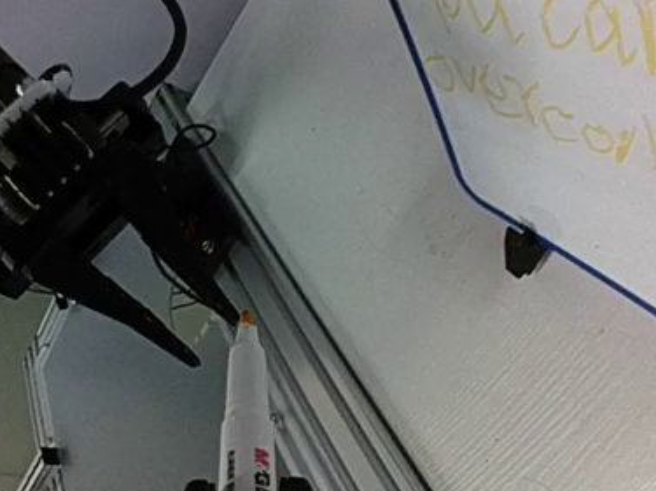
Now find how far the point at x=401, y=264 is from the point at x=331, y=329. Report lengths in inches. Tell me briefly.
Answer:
About 3.2 inches, straight-line.
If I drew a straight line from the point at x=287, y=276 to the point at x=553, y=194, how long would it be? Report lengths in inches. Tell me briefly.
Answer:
~11.1 inches
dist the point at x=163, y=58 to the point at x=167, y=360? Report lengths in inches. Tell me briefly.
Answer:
14.9 inches
